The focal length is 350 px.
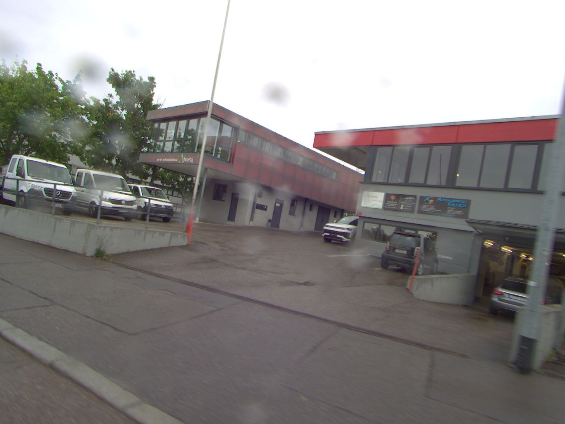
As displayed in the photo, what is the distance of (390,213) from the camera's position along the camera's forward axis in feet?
57.7

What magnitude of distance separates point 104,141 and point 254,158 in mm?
11883

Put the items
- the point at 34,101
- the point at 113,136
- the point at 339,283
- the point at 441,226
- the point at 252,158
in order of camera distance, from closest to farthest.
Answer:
the point at 339,283
the point at 441,226
the point at 34,101
the point at 252,158
the point at 113,136

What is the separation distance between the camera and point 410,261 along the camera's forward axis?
1341 cm

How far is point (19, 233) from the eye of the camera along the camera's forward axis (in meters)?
9.45

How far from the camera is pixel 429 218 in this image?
16.3 metres

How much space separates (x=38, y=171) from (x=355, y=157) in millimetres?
18893

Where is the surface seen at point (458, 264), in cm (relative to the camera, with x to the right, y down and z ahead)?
(761, 218, 1529)

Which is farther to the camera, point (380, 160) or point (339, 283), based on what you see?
point (380, 160)

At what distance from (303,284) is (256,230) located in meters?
14.5

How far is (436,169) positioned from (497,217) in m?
7.37

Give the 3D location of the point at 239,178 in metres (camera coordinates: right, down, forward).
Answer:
(-2.97, -2.18, 23.91)

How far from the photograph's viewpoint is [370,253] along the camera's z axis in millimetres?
18126

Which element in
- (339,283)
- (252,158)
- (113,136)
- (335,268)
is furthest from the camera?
(113,136)

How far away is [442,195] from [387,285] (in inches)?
282

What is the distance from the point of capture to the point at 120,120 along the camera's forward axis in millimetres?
25878

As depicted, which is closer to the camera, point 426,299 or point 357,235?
point 426,299

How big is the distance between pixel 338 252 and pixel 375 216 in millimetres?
2713

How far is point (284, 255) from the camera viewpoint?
1290cm

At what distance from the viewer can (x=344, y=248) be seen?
19122 mm

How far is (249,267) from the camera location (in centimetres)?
958

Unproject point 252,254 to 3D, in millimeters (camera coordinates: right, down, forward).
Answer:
(-1033, 1402, 11856)

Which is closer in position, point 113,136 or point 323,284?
point 323,284
